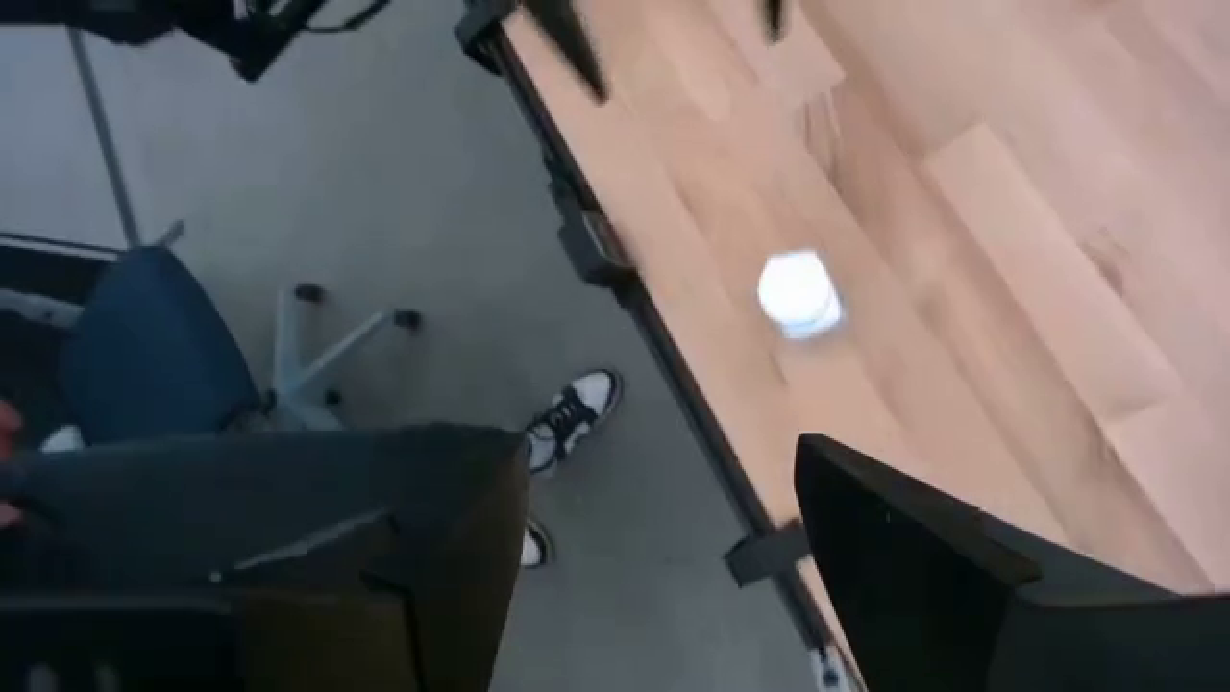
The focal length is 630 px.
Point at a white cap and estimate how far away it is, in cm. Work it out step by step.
Position in the image: (800, 304)
Edge pixels: (784, 254), (811, 335)
Size in the image = sqrt((811 - 784)^2 + (335 - 254)^2) = 85 px
Physical size: about 4.8 cm
Distance from the camera = focal length * physical size / size in the image = 630 * 4.8 / 85 = 35.6 cm
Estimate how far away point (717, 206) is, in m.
0.455
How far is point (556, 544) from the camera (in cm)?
144.6
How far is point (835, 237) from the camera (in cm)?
41.9
